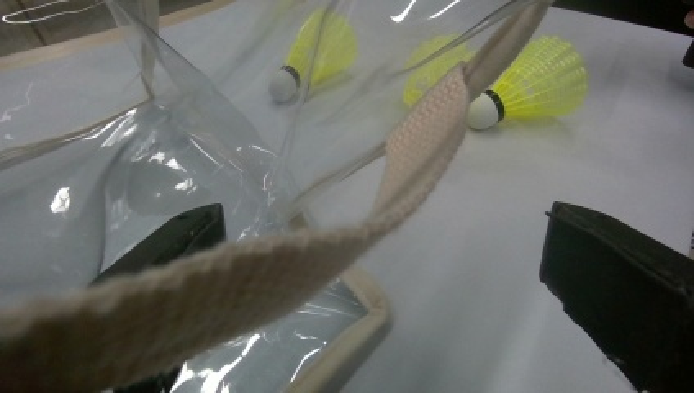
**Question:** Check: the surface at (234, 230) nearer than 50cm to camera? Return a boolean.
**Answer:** true

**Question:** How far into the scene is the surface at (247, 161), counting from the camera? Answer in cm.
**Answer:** 23.9

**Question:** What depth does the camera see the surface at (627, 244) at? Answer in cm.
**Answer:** 6.8

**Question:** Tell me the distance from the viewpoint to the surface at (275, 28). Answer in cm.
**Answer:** 41.6

